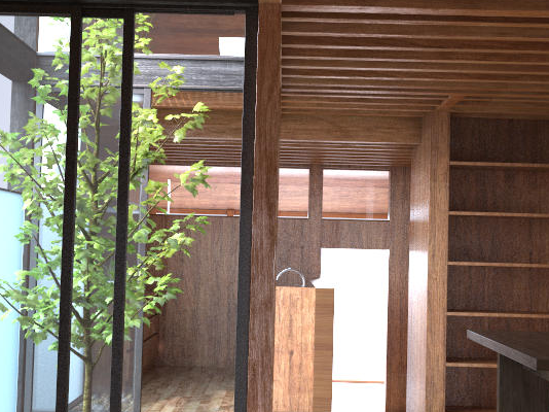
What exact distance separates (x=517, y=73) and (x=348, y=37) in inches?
47.7

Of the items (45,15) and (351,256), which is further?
(351,256)

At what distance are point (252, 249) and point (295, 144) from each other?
3980mm

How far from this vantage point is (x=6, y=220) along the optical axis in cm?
402

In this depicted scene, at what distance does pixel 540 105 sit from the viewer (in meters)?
6.60

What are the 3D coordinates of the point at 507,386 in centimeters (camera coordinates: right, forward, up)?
(152, 594, -117)

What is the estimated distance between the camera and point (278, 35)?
4.02 metres

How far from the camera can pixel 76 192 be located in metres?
4.07

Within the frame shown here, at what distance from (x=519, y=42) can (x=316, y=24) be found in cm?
112

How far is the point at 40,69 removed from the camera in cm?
405

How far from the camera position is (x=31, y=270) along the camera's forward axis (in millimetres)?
4010

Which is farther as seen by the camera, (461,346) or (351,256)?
(351,256)

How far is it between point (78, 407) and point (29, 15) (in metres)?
1.75

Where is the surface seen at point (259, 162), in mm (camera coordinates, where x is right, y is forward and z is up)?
(-65, 3991, 191)

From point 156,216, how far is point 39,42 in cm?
543

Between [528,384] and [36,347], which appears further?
[528,384]

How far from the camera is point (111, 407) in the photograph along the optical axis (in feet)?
13.2

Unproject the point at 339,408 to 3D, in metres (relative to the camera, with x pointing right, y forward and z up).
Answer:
(0.69, 9.61, -2.13)

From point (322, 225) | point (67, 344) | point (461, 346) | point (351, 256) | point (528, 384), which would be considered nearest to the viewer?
point (67, 344)

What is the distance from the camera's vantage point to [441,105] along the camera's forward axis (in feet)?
21.8

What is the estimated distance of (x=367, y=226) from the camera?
9.40 meters

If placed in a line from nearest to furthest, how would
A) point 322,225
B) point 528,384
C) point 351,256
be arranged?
point 528,384 → point 322,225 → point 351,256

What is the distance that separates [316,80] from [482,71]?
1.11 m
